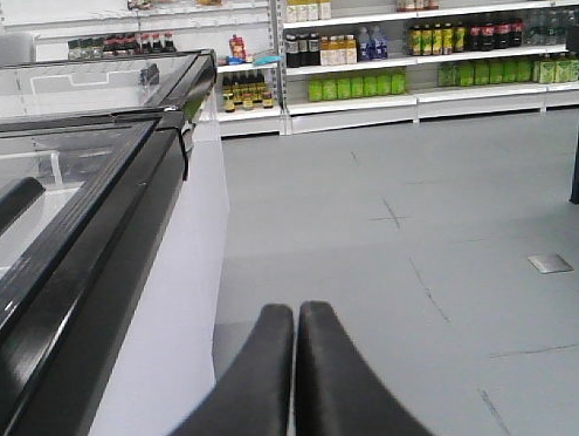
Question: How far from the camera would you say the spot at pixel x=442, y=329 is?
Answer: 176.8cm

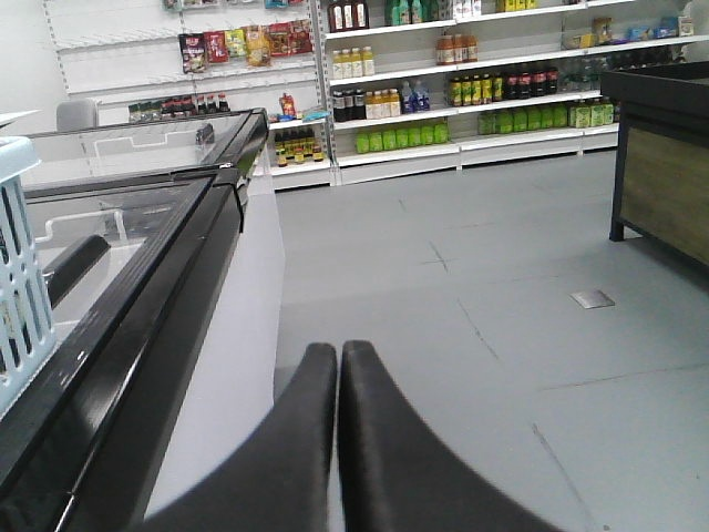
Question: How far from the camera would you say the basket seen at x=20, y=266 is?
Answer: 36.5cm

